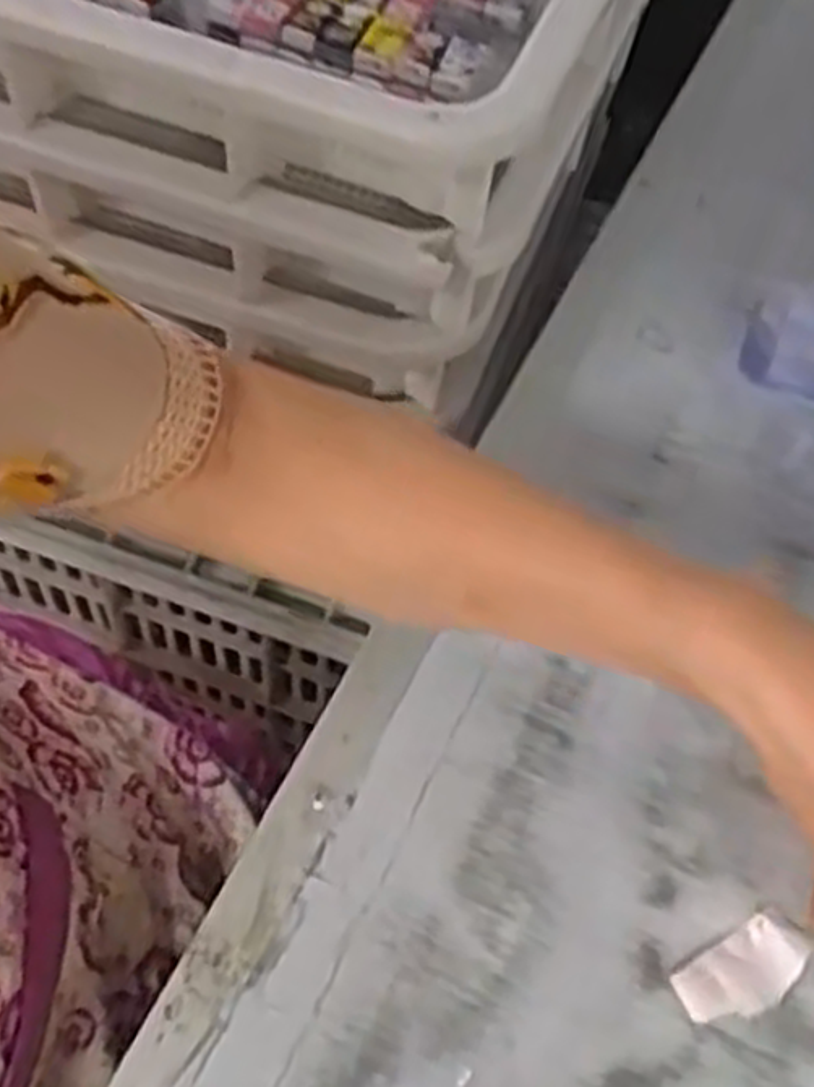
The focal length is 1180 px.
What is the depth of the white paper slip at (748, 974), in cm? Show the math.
Edge pixels: (687, 1016), (807, 935)
Physical size ≈ 5.3 cm
Apparent size = √((807 - 687)² + (1016 - 935)²) = 145 px
Depth = focal length · physical size / apparent size = 1180 · 5.3 / 145 = 43.1 cm
